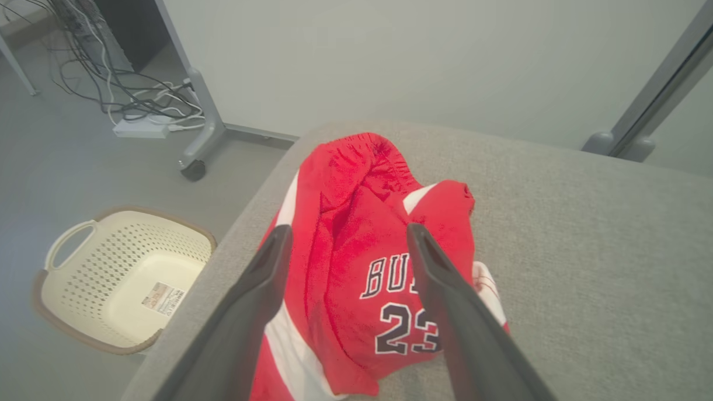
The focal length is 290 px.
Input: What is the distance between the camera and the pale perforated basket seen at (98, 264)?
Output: 58.7 centimetres
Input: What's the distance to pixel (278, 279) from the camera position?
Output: 8.1 centimetres
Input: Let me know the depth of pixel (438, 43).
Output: 50.9 centimetres
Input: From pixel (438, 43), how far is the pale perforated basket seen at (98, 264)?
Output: 81.0 centimetres
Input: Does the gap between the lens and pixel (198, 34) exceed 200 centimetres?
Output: nope
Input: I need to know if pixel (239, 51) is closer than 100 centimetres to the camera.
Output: yep
